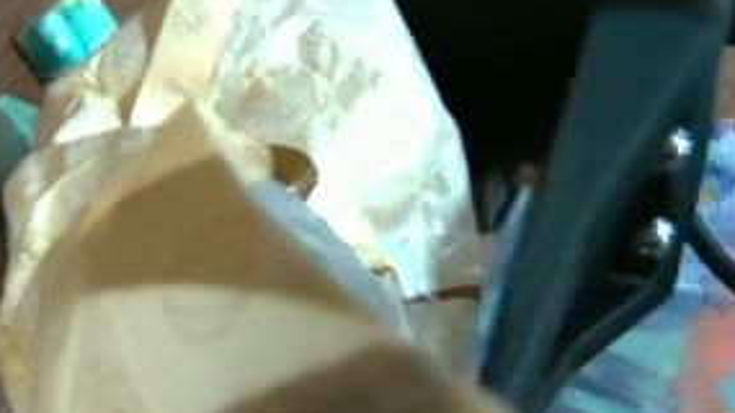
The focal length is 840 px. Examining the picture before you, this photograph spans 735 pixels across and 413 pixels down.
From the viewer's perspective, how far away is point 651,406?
108.8cm

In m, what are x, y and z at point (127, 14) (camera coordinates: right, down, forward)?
(-0.149, -0.119, 0.509)

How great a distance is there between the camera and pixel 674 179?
0.527 ft

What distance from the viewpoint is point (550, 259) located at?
133 mm

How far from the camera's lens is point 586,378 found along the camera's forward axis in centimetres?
111.0

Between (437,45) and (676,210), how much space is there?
5.5 centimetres

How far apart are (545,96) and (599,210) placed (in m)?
0.04

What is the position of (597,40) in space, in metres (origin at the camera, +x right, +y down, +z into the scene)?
(0.037, -0.027, 0.147)

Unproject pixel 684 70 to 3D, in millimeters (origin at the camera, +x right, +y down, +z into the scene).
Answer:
(50, -21, 143)

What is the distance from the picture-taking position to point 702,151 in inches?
6.33

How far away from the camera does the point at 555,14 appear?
0.16 m

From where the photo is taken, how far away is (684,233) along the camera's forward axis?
0.564 feet

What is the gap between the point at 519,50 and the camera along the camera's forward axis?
17.0cm

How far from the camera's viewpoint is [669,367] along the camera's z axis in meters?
1.07
